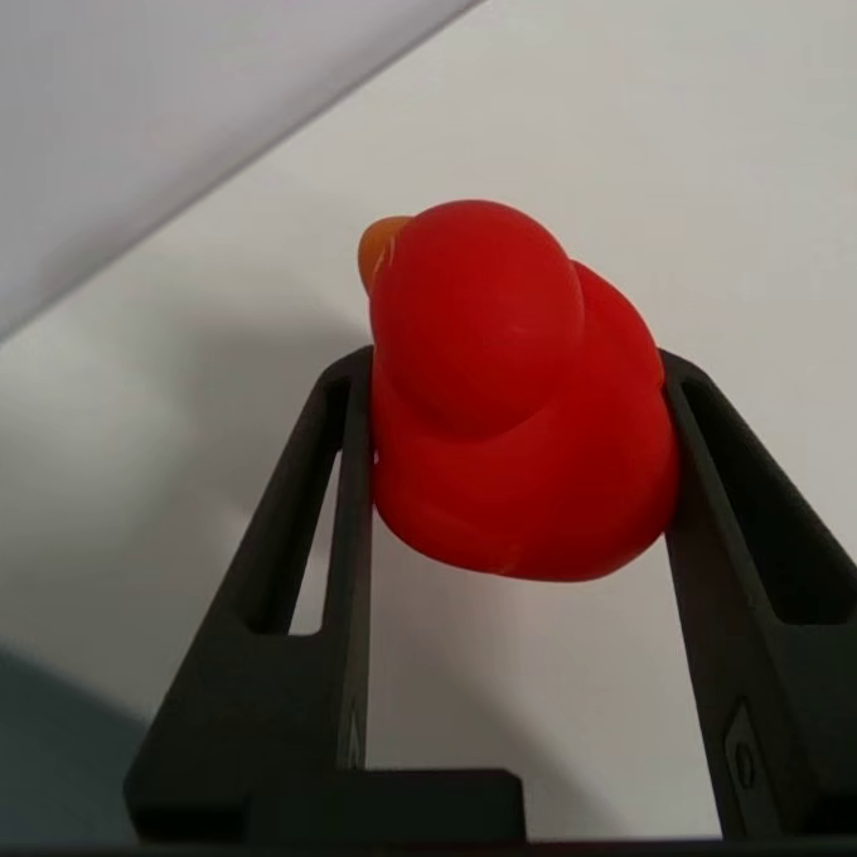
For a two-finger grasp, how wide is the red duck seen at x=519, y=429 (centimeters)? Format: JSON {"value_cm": 3.8}
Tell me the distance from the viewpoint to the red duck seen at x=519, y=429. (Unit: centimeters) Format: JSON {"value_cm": 9.8}
